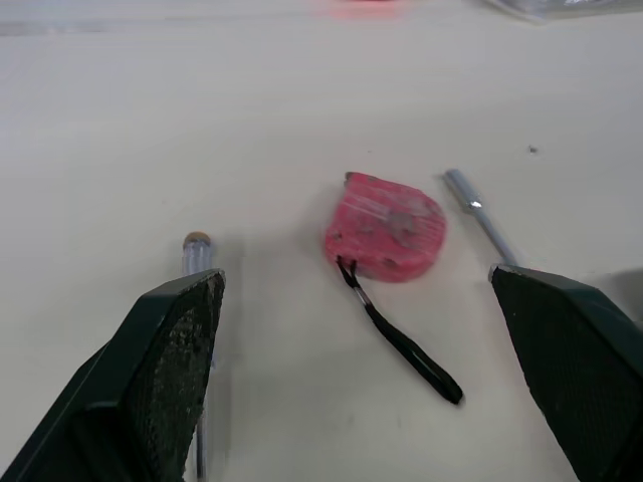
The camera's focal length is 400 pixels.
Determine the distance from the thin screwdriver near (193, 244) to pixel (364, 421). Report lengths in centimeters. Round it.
11 cm.
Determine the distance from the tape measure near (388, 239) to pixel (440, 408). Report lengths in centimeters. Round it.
8 cm.
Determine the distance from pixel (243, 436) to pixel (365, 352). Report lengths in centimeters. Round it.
6 cm.
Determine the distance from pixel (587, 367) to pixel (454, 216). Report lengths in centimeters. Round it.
15 cm.
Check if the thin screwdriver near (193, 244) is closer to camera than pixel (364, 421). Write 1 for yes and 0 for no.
0
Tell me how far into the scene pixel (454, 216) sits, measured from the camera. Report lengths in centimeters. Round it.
21 cm.
